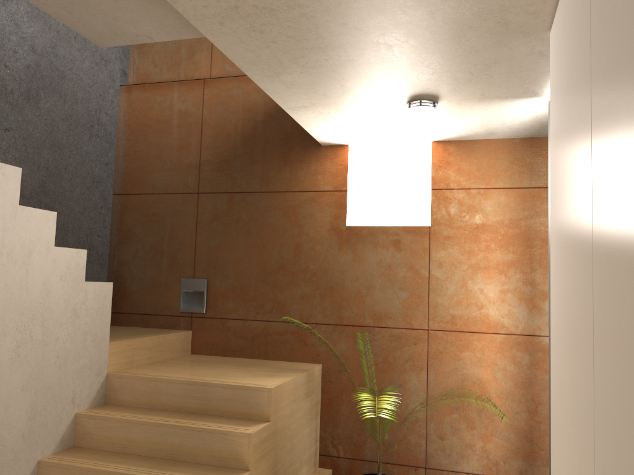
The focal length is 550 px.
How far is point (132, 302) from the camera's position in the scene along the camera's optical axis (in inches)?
174

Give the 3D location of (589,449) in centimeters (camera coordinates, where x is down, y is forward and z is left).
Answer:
(52, 134, -67)

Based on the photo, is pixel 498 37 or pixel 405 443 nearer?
pixel 498 37

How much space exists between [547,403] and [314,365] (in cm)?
153

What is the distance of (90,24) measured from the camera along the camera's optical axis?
2.91 metres

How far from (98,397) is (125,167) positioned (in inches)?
80.7

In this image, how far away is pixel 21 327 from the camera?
266 cm

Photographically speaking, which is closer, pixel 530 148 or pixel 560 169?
pixel 560 169

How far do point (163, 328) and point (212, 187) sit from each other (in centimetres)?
117

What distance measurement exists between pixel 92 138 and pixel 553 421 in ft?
12.5

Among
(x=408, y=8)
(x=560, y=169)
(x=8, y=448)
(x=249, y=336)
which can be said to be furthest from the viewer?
(x=249, y=336)

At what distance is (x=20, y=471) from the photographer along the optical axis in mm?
2659

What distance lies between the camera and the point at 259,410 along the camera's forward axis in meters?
2.99

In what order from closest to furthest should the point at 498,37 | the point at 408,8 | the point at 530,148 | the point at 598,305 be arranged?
the point at 598,305, the point at 408,8, the point at 498,37, the point at 530,148

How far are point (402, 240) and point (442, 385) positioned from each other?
1018mm

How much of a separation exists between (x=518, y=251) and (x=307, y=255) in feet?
4.80

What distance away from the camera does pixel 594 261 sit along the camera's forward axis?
130 centimetres

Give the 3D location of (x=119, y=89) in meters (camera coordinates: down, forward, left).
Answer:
(-1.25, 4.64, 1.67)

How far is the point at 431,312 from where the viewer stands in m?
3.76

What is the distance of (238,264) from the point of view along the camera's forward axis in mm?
4187

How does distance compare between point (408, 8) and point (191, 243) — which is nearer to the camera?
point (408, 8)

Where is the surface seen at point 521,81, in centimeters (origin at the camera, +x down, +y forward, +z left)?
(-77, 271, -101)

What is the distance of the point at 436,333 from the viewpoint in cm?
373
